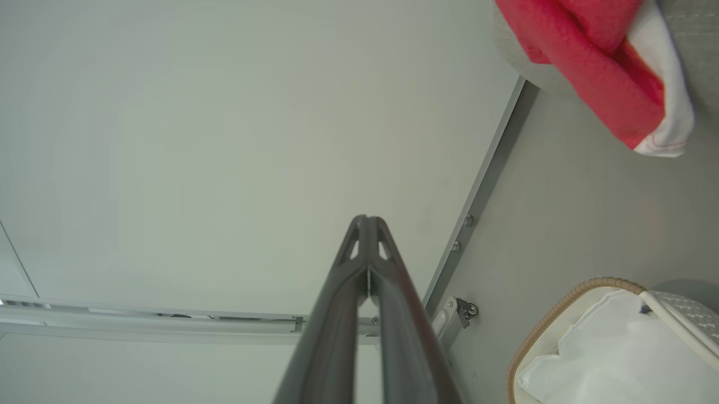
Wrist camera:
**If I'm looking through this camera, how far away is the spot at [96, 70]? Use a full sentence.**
Along the camera's viewing axis, the spot at [96, 70] is 50.4 cm out.

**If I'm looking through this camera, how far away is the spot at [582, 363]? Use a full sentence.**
Along the camera's viewing axis, the spot at [582, 363] is 38.8 cm out.

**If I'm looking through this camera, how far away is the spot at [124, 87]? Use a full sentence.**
Along the camera's viewing axis, the spot at [124, 87] is 52.5 cm out.

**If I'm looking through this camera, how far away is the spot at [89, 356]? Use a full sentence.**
Along the camera's viewing axis, the spot at [89, 356] is 62.9 cm out.

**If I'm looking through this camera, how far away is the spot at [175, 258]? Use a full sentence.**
Along the camera's viewing axis, the spot at [175, 258] is 73.2 cm out.

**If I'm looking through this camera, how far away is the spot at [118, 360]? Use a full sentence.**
Along the camera's viewing axis, the spot at [118, 360] is 64.1 cm out.

